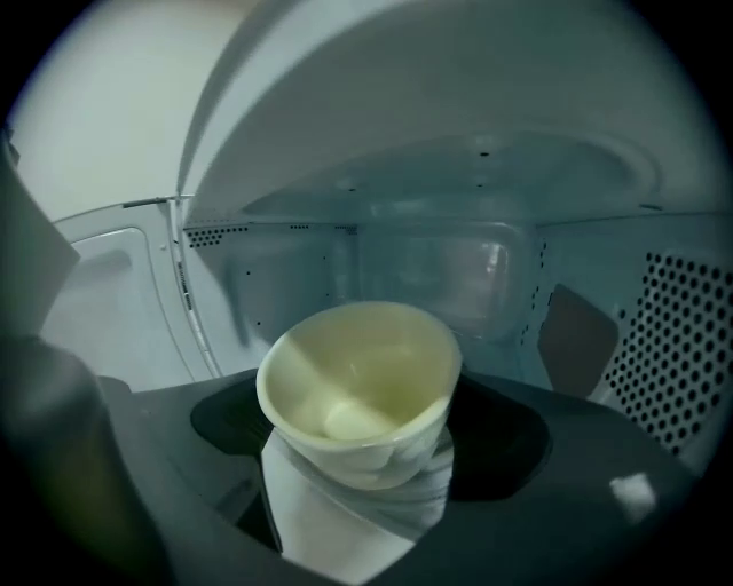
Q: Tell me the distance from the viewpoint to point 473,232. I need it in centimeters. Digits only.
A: 21.3
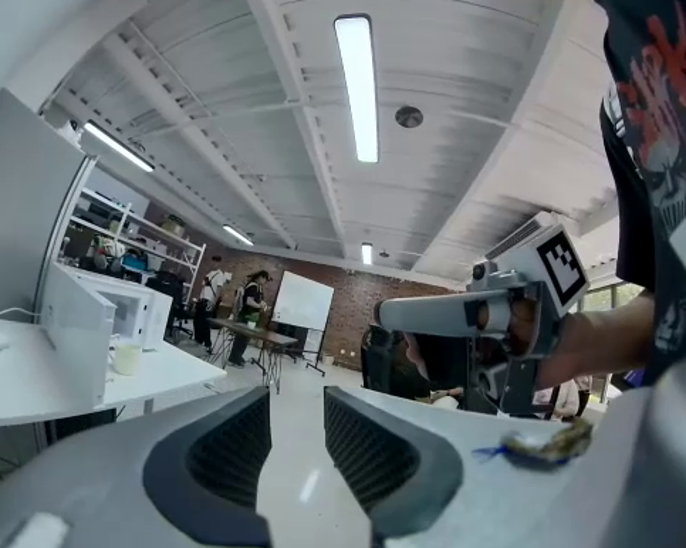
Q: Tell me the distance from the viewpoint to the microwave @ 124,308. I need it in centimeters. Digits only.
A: 63.2
